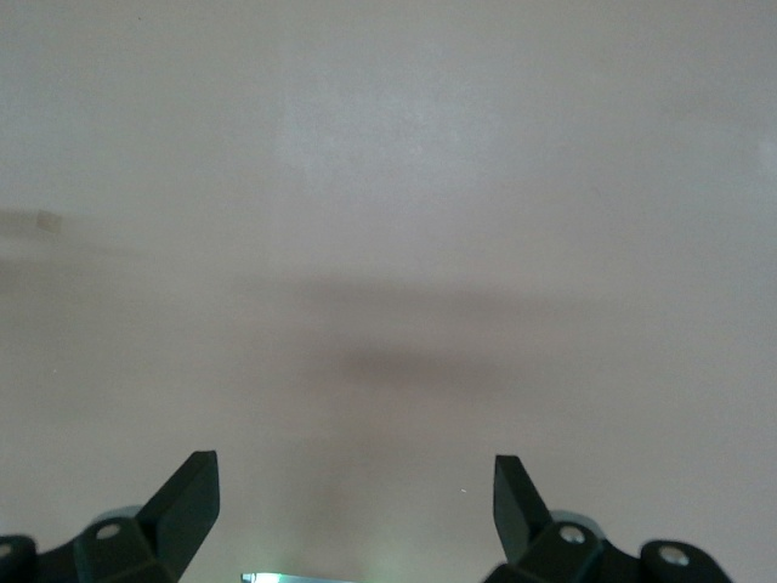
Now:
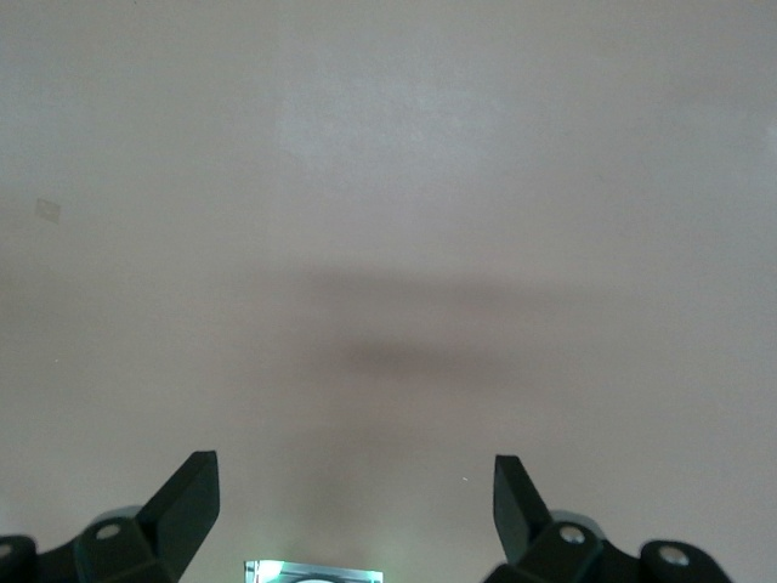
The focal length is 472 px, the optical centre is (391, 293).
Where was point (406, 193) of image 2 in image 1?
[405, 206]
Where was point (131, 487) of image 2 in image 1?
[128, 499]
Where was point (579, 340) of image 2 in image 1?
[577, 352]
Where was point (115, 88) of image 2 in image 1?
[118, 101]
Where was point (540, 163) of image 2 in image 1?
[538, 177]
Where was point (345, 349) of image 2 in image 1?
[344, 360]
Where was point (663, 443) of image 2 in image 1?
[661, 455]
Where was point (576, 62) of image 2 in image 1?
[572, 78]
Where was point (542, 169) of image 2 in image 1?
[539, 182]
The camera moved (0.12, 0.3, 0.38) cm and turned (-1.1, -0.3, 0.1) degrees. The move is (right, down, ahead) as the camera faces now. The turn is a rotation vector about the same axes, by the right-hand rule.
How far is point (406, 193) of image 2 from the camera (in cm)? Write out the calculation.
In image 1: (405, 206)
Lens distortion: small
Without the rotation = (405, 206) rotated by (1.1, 0.3, -0.1) degrees = (407, 197)
Shift in y = 197 - 193 = 4 px, too small to triangulate
Estimated depth ≈ 54.6 cm
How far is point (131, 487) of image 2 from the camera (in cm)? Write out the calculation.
In image 1: (128, 499)
Lens distortion: small
Without the rotation = (128, 499) rotated by (1.1, 0.3, -0.1) degrees = (134, 488)
Shift in x = 134 - 131 = 3 px, too small to triangulate
Estimated depth ≈ 64.4 cm
